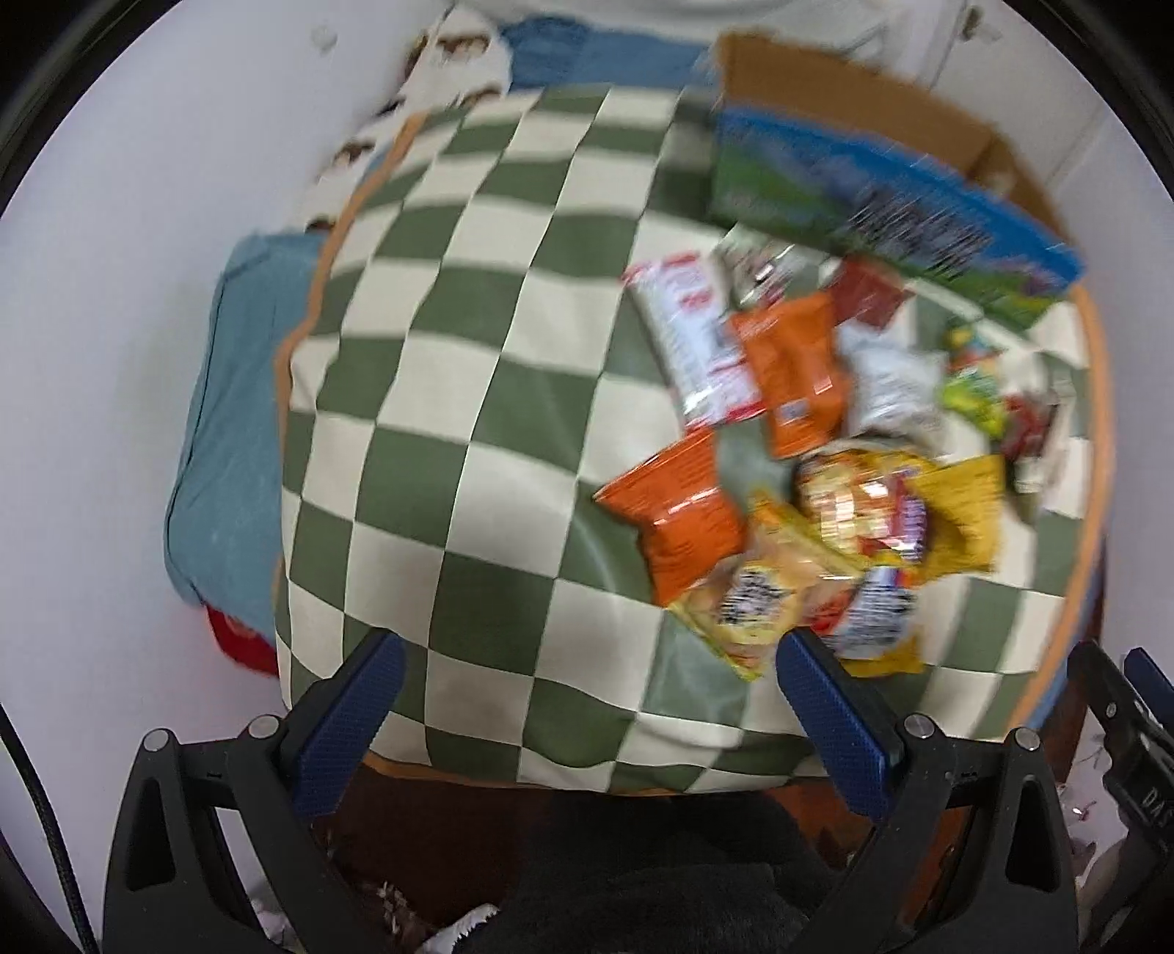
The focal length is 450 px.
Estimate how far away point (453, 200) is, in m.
0.336
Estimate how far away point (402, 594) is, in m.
0.305
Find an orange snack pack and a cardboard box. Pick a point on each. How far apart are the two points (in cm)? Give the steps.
Orange snack pack: at (690, 528), depth ≈ 27.6 cm
Cardboard box: at (808, 173), depth ≈ 22.0 cm
Difference in the image plane ≈ 25.4 cm
Depth difference = 27.6 − 22.0 = 5.6 cm
Distance = √(difference in the image plane² + depth difference²) = √(25.4² + 5.6²) = 26.0 cm
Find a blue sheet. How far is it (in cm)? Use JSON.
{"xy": [221, 534], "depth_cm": 60.6}
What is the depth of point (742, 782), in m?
0.313
